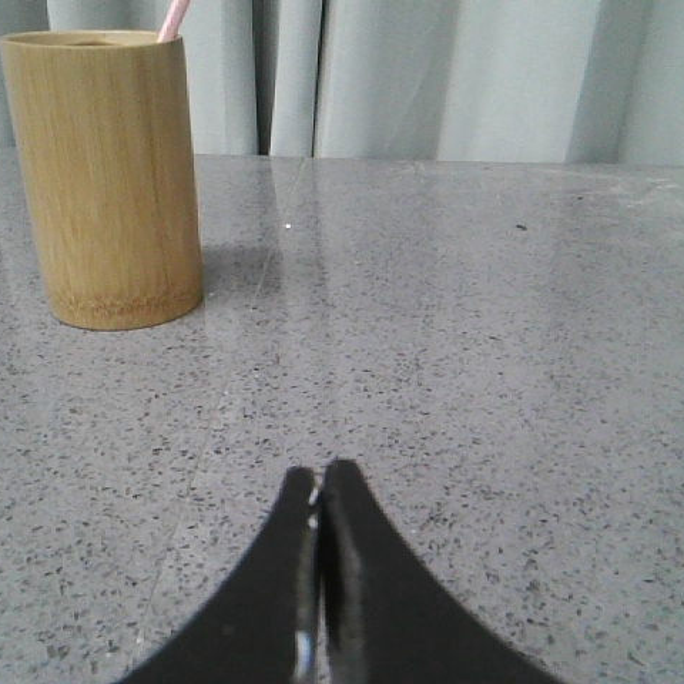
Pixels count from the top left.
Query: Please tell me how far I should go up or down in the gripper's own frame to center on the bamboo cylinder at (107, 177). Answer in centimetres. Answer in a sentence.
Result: The up/down move of the end effector in its own frame that lines it up with the bamboo cylinder at (107, 177) is 2.4 cm up.
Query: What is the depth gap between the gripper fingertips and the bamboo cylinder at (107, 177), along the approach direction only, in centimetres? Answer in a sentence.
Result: Along the tool axis, the bamboo cylinder at (107, 177) sits beyond the tool tip by 20.9 cm.
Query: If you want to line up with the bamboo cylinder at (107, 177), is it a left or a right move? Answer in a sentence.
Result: Compared with the jaws, the bamboo cylinder at (107, 177) is off to the left.
